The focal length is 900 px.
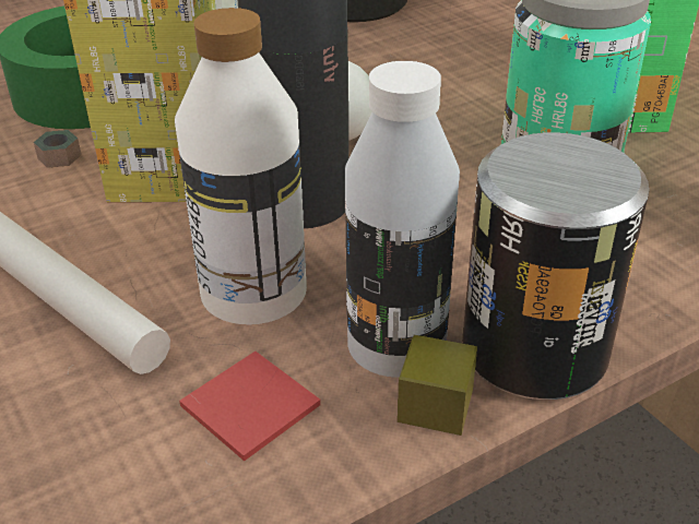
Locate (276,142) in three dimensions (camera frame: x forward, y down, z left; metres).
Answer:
(0.423, -0.056, 0.034)

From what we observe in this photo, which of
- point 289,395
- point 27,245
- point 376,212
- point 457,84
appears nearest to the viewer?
point 376,212

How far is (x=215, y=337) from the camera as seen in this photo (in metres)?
0.475

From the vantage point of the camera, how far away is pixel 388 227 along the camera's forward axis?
0.395 meters

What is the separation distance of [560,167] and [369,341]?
12.4 centimetres

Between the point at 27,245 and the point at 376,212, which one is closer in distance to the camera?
the point at 376,212

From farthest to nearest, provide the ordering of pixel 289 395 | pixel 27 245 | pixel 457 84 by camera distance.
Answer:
pixel 457 84 → pixel 27 245 → pixel 289 395

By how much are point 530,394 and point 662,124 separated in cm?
28.9

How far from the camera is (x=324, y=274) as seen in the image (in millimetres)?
516

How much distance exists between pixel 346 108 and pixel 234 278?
129 millimetres

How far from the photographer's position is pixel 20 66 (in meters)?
0.627

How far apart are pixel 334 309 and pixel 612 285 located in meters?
0.156

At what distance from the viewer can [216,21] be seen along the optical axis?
40.8 centimetres

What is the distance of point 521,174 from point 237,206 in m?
0.136

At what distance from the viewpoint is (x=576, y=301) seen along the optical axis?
0.394 meters

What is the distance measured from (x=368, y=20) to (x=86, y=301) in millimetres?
431

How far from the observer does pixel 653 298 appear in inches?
19.53

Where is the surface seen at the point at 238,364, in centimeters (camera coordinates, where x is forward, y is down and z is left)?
(45.3, 5.1, 5.6)

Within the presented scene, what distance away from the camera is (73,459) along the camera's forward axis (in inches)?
16.21

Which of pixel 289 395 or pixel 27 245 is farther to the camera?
pixel 27 245

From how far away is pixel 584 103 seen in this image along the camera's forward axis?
544mm

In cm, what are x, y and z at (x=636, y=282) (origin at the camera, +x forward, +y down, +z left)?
(50.7, 1.1, -16.1)
